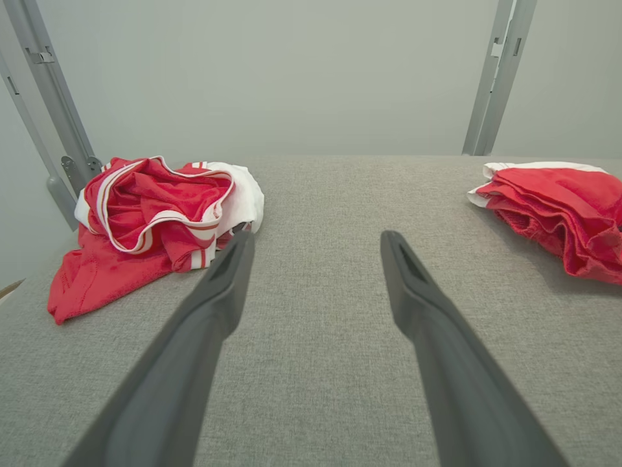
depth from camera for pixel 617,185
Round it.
0.28 m.
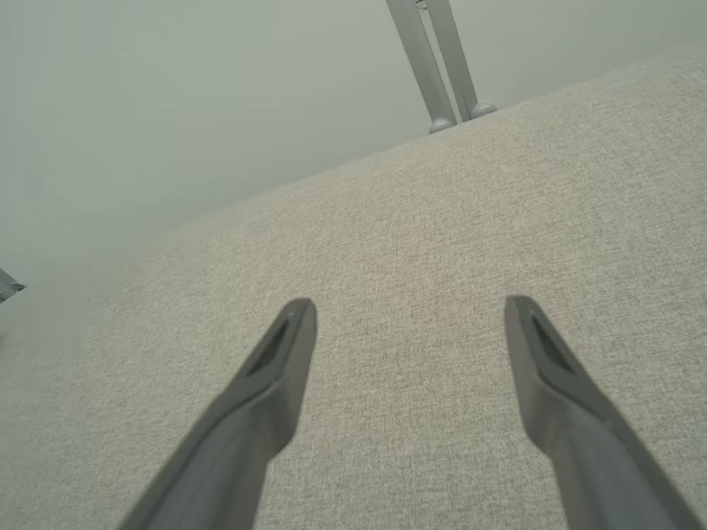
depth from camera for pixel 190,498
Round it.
0.06 m.
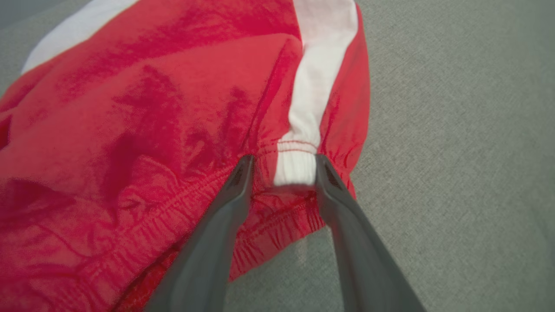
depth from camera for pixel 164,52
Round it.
0.13 m.
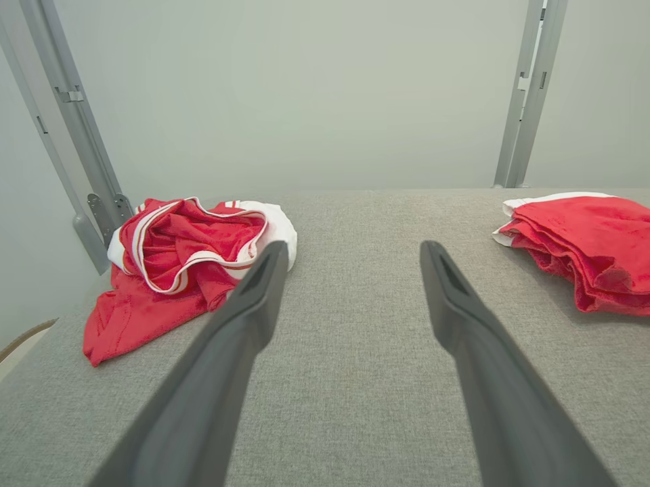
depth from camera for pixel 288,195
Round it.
0.51 m.
